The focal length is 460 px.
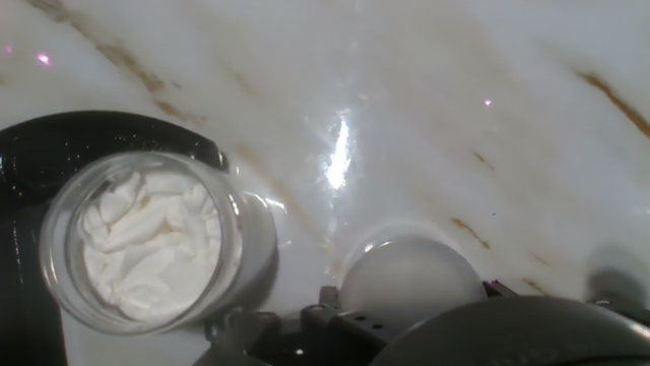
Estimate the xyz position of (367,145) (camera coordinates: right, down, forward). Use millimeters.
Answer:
(18, -19, 228)

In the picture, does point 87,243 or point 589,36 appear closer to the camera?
point 87,243

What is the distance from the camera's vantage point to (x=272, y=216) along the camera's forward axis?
227 mm

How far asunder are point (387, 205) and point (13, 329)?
18.6 centimetres

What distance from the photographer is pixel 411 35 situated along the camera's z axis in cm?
23.3

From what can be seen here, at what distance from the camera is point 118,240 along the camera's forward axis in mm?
171

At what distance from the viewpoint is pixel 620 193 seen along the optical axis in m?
0.221

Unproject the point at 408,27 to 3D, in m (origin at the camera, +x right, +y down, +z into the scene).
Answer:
(0.039, -0.080, 0.233)

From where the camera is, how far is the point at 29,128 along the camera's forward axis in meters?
0.220

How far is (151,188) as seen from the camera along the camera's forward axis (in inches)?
6.77

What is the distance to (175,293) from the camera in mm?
170

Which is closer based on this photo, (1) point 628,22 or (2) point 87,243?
(2) point 87,243

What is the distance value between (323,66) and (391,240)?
0.094m

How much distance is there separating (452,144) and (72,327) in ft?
0.680

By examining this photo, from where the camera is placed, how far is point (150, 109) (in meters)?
0.235

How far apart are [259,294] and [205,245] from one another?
6.1cm

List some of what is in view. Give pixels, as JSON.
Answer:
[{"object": "lid", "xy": [412, 280]}]
